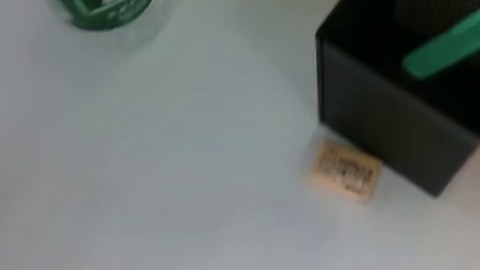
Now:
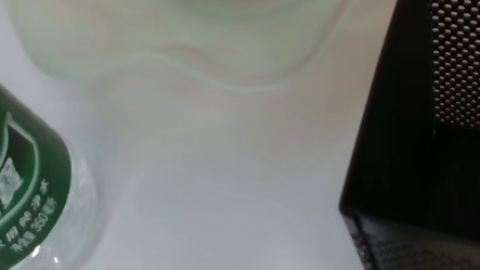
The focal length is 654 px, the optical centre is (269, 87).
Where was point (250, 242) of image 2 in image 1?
[256, 55]
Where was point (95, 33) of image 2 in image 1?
out of view
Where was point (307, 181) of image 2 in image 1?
[300, 28]
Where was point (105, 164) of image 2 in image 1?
out of view
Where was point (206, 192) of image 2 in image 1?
[235, 18]
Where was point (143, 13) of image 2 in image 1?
out of view
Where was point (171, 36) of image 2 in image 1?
out of view
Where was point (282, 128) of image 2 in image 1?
out of view
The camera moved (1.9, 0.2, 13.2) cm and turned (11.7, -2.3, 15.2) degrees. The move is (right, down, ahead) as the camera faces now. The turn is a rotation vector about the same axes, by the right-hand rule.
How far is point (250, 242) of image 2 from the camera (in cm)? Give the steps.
Same point in image 1: (256, 55)
Lens distortion: small
Corrected for the turn = (256, 55) rotated by (-11.7, 2.3, -15.2) degrees = (292, 189)
Parallax in y = 189 − 242 = -53 px
Pixels from centre = 189 − 87 = 102 px
Depth = (focal length × move down − pixels from centre × move ahead) ÷ parallax = (654 × 0.2 − 102 × 13.2) ÷ (-53) = (130.8 − 1346.4) ÷ (-53) = -1215.6 ÷ (-53) = 22.9 cm
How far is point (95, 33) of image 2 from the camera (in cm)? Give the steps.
Same point in image 1: out of view, so can't triangulate
Estimated depth ≈ 29.6 cm
